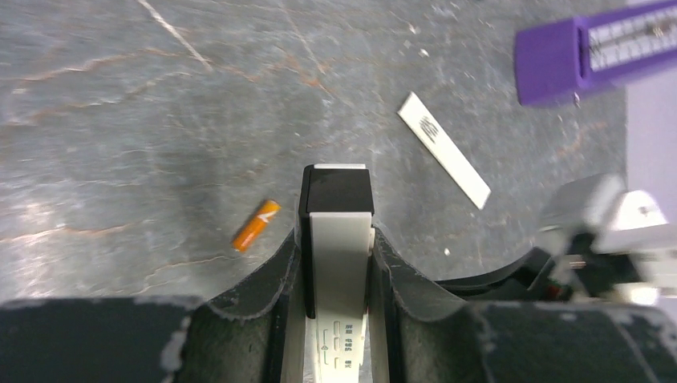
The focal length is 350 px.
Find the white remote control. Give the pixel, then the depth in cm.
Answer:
(338, 272), 11.7 cm

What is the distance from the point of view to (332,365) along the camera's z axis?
0.493 feet

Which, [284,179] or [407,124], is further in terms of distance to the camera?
[407,124]

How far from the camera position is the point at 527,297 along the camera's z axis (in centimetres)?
17.6

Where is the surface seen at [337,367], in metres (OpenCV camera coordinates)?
(0.000, 0.077, 0.151)

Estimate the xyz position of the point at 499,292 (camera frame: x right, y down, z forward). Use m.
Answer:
(0.089, 0.056, 0.188)

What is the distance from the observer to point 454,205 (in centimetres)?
36.4

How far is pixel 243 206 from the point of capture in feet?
0.817

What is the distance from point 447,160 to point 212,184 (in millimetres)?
234

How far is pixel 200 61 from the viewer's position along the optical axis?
235 mm

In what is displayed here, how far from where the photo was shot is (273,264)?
0.101 m

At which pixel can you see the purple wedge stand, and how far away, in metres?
(584, 47), 0.378 metres

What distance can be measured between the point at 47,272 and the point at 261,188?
0.132 metres

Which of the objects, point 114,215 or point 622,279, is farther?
point 114,215

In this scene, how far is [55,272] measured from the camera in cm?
19.4

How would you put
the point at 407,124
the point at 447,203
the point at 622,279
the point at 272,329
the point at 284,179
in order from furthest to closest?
the point at 447,203
the point at 407,124
the point at 284,179
the point at 622,279
the point at 272,329

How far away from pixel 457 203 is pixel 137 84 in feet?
1.000

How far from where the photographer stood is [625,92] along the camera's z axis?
60.0cm

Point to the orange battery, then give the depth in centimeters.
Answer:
(256, 226), 24.5 centimeters

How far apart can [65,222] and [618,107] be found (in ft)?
2.507
